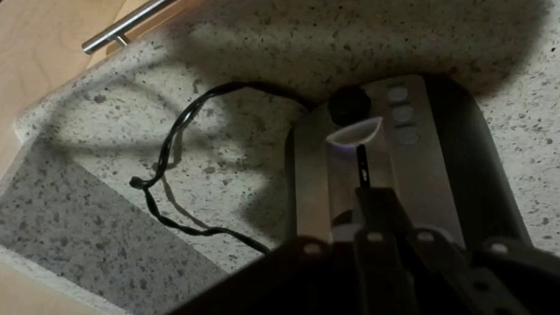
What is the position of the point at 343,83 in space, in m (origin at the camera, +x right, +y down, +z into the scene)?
(0.048, -0.056, 0.340)

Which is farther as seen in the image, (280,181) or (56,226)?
(280,181)

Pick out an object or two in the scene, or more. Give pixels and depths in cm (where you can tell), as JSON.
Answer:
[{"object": "black cord", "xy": [164, 158]}, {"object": "round black knob", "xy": [350, 105], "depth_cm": 29.6}]

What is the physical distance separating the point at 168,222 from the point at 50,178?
0.337 feet

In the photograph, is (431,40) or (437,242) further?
(431,40)

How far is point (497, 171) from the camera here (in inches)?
10.78

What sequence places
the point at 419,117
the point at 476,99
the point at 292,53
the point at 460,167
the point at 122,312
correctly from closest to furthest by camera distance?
the point at 460,167
the point at 419,117
the point at 292,53
the point at 476,99
the point at 122,312

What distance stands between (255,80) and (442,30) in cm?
13.8

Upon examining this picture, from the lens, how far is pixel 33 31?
445mm

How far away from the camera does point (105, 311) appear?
39.5cm

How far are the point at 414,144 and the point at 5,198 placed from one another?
0.977 feet

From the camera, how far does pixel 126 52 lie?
0.338 m

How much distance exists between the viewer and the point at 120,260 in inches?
16.15

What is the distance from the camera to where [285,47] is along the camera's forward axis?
0.319 m

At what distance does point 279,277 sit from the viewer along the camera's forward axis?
10.6cm

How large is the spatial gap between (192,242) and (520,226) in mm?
343

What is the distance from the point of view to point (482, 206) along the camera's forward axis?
9.35 inches

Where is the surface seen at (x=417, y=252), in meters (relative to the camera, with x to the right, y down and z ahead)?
(0.037, 0.025, 0.118)
